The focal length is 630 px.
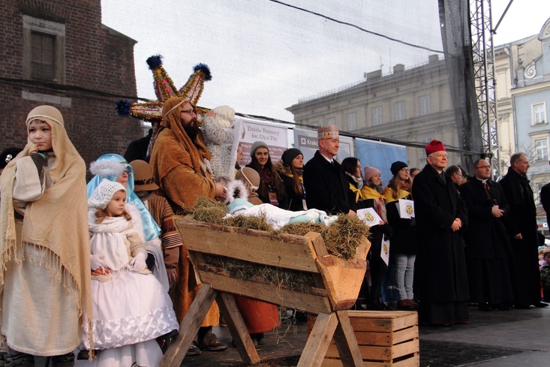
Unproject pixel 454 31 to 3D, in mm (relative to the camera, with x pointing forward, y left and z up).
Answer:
(11323, -3237, 2736)

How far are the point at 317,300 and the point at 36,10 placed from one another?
446cm

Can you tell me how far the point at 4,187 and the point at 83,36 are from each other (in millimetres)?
3162

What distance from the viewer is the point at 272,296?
375cm

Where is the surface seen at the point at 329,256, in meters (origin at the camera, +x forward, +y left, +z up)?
(3.41, -0.30, -0.40)

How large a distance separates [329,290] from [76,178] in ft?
5.62

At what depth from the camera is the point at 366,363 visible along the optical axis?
422 centimetres

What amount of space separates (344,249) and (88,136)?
12.4 ft

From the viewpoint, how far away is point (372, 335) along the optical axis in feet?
13.8

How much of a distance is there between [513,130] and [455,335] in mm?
34730

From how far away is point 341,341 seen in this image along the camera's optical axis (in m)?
3.62

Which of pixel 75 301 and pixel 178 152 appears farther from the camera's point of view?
pixel 178 152

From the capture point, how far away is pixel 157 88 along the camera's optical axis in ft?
19.7

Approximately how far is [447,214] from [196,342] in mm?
3116

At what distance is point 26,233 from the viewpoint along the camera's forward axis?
12.2ft

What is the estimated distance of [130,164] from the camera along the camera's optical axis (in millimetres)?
4698

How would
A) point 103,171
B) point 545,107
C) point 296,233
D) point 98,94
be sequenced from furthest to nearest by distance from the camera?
point 545,107 > point 98,94 > point 103,171 > point 296,233

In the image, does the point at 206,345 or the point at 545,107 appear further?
the point at 545,107

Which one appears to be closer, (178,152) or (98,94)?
(178,152)

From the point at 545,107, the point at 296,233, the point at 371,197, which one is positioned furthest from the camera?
the point at 545,107

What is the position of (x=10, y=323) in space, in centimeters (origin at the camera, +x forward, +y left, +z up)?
(369, 156, -83)

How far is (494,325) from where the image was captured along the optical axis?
6.77m

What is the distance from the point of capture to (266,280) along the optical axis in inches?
147
